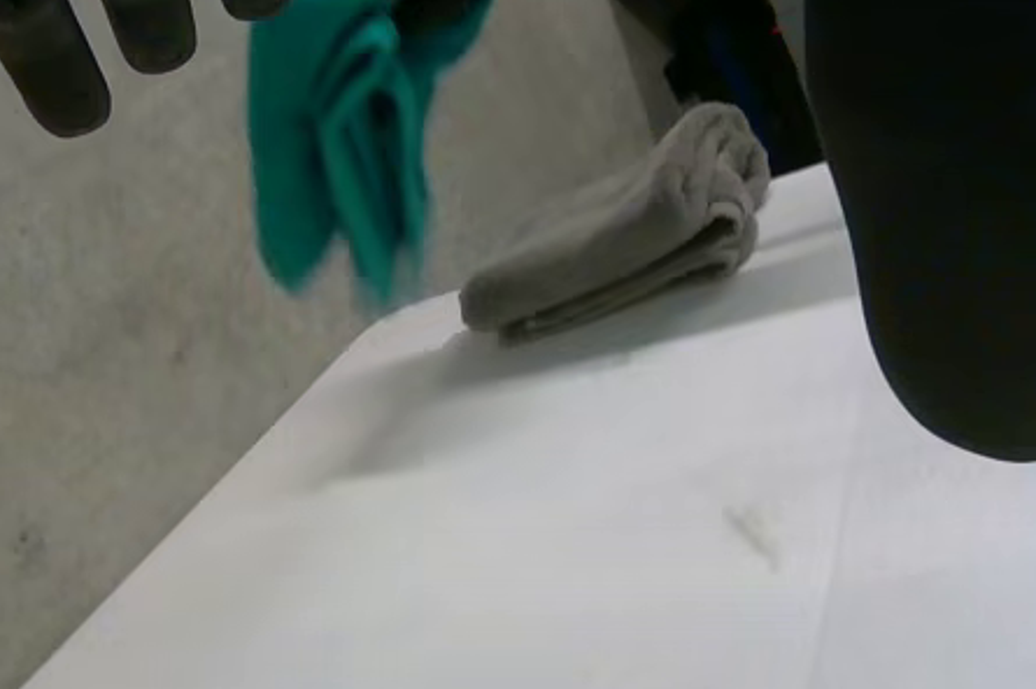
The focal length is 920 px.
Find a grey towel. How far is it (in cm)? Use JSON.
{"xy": [664, 222], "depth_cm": 58.2}
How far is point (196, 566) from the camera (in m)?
0.650
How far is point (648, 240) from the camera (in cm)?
59.1
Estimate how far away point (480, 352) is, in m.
0.719
